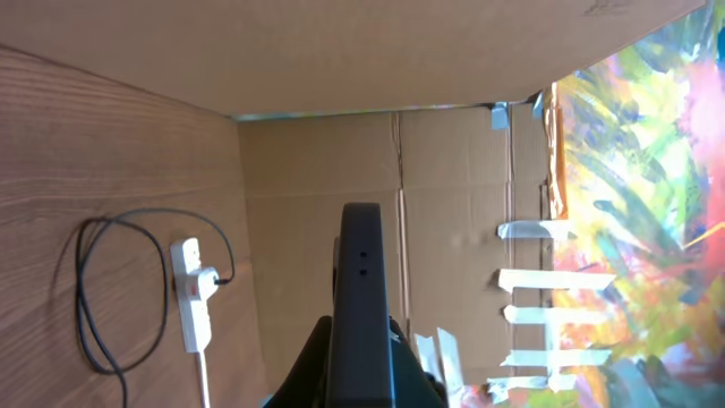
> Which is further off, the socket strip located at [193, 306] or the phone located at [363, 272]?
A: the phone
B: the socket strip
B
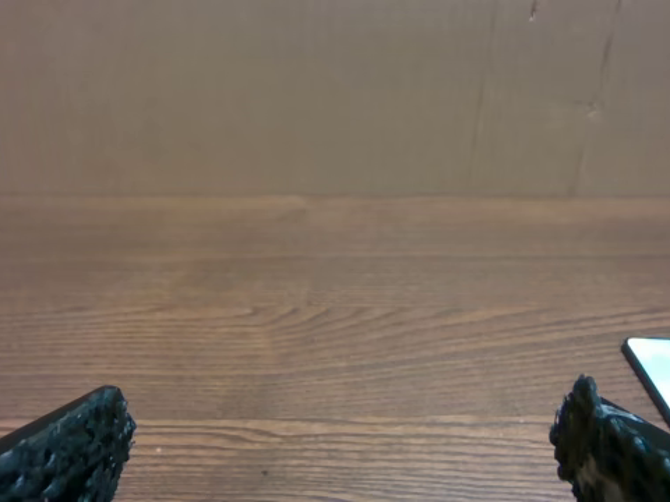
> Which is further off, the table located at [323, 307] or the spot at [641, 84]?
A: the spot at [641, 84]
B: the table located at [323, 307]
A
